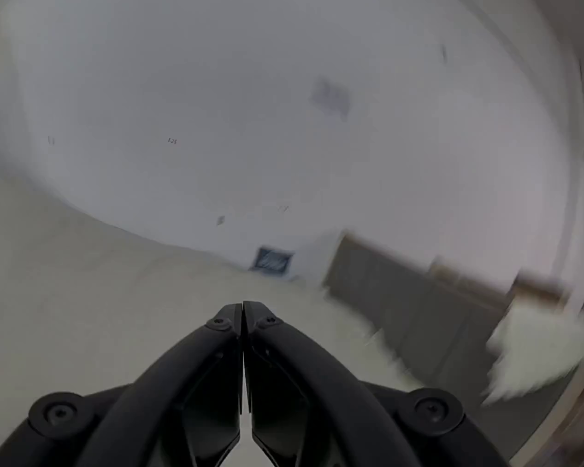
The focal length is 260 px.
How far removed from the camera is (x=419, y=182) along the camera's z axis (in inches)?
58.37

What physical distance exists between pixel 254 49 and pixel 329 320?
1.25 meters

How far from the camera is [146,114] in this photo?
39.18 inches

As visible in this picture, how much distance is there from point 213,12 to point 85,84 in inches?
30.06

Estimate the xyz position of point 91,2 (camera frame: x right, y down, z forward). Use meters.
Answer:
(-1.044, -1.229, 0.718)

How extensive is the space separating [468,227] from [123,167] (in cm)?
223.7

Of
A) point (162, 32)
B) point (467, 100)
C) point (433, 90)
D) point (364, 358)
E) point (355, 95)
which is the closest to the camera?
point (364, 358)

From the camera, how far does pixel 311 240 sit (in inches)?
53.52

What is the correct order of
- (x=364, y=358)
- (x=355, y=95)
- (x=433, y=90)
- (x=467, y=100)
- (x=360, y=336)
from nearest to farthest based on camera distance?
(x=364, y=358), (x=360, y=336), (x=355, y=95), (x=433, y=90), (x=467, y=100)

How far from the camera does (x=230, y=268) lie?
43.39 inches

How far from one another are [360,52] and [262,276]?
51.36 inches

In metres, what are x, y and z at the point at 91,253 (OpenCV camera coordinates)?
(-0.629, 0.089, 0.672)

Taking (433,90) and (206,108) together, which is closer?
(206,108)

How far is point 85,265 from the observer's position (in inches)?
23.46

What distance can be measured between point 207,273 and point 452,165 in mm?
1644

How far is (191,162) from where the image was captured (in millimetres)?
1111

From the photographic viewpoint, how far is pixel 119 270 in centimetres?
67.2

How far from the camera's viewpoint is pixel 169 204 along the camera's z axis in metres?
1.12

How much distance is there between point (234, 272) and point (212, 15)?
126.9 centimetres

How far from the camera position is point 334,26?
1136 millimetres

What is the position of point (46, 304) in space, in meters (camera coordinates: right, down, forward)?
(-0.502, 0.180, 0.376)

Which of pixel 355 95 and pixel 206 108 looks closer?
pixel 206 108

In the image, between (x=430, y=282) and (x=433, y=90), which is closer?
(x=430, y=282)
